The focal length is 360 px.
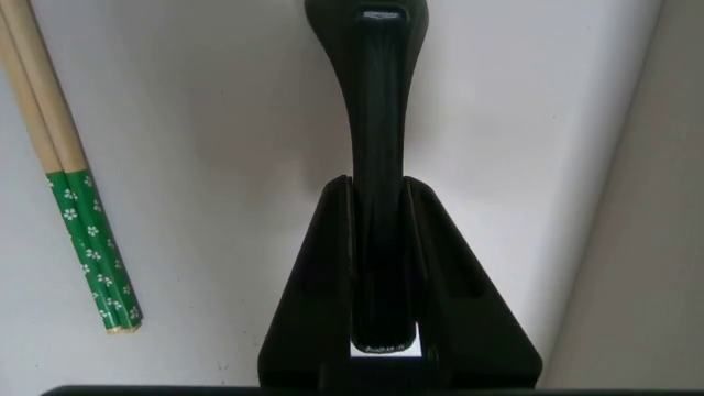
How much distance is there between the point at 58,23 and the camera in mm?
145

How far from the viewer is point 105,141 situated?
158 mm

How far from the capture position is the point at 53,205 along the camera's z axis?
16.2 cm

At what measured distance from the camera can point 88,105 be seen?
15.5 centimetres

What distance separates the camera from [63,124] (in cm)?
15.5

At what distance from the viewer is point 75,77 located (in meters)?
0.152

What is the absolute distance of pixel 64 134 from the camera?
0.510 ft

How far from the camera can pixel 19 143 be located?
15.4 centimetres

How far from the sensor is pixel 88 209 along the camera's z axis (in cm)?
16.3
